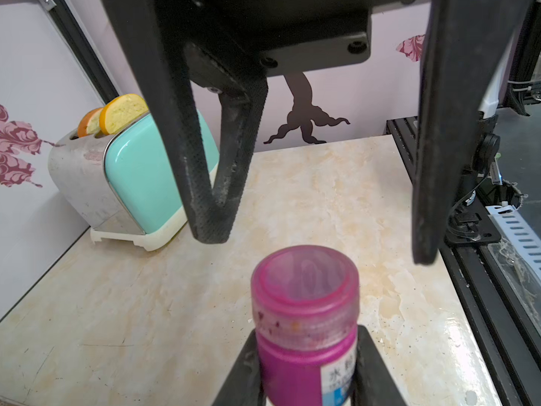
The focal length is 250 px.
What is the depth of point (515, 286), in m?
0.311
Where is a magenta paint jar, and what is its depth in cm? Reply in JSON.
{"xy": [305, 280], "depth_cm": 7.4}
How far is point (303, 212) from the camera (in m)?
0.481
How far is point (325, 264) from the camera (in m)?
0.080
